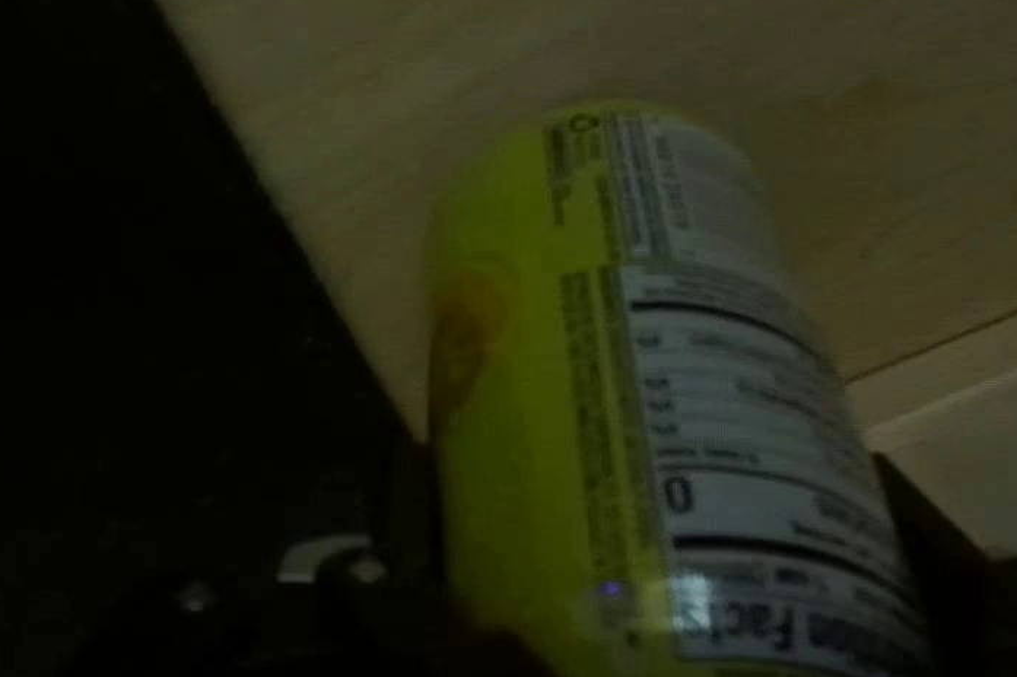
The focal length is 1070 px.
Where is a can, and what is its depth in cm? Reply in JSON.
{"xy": [671, 536], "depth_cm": 11.8}
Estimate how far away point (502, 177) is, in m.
0.166
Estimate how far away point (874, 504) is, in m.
0.134
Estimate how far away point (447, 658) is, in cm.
9.8
